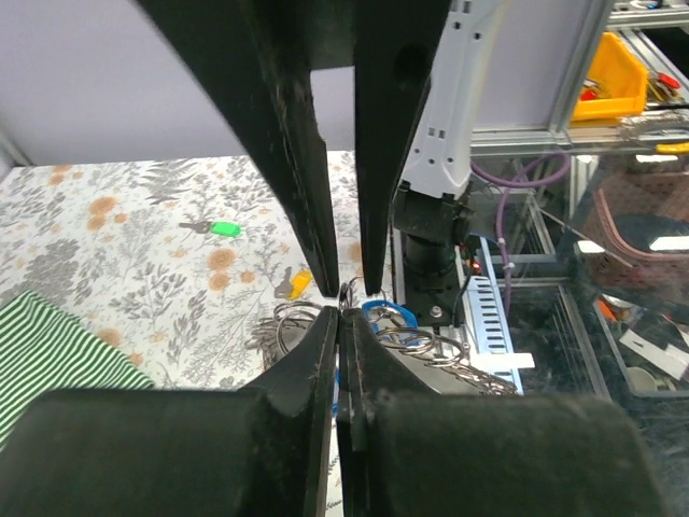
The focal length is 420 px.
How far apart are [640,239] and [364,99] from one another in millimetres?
636

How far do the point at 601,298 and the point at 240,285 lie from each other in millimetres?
467

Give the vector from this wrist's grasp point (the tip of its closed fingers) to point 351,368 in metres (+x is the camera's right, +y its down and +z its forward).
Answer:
(0.005, 0.004, -0.061)

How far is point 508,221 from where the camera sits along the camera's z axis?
61.6cm

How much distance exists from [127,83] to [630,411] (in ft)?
2.814

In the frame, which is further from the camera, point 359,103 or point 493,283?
point 493,283

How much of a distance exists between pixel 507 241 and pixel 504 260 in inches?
1.68

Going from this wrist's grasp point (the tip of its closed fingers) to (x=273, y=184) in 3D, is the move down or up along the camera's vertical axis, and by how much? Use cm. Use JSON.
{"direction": "up", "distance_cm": 3.9}

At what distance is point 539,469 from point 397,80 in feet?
0.253

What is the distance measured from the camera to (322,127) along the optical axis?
76.8 centimetres

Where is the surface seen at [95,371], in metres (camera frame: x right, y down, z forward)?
(-0.299, 0.127, 0.491)

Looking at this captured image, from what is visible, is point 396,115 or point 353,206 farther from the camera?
point 353,206

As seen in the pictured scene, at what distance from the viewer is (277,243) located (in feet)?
2.011

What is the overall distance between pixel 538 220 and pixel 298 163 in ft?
1.935

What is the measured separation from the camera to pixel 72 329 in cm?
52.0

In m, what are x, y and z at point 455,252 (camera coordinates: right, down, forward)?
(0.150, -0.016, 0.579)

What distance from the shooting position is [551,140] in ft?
2.375

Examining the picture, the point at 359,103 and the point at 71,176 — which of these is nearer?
the point at 359,103

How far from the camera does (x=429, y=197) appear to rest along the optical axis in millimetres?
437

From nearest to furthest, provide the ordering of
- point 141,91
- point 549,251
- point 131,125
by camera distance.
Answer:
1. point 549,251
2. point 141,91
3. point 131,125

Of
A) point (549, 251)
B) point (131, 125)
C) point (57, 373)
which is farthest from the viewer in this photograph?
point (131, 125)

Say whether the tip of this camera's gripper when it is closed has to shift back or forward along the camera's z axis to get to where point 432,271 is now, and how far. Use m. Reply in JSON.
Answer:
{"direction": "forward", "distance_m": 0.387}

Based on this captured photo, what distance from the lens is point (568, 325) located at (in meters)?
0.498

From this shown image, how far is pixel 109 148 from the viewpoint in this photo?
31.66 inches

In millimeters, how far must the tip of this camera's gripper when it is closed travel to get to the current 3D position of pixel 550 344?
419

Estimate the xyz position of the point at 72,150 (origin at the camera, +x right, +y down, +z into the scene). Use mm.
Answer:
(-537, -222, 810)

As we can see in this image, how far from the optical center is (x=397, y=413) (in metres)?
0.032
